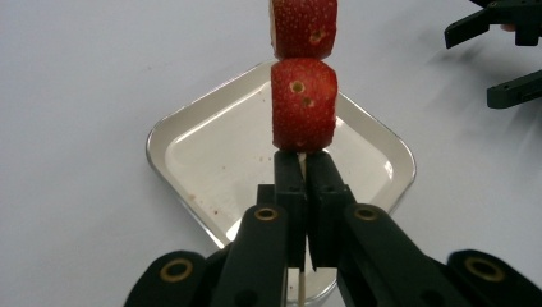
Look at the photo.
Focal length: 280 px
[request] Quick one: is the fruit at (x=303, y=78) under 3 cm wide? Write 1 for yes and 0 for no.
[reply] 1
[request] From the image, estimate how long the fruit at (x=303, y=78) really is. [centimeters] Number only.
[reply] 3
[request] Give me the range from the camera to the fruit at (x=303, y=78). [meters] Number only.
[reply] 0.08
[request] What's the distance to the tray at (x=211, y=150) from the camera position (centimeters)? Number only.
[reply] 20
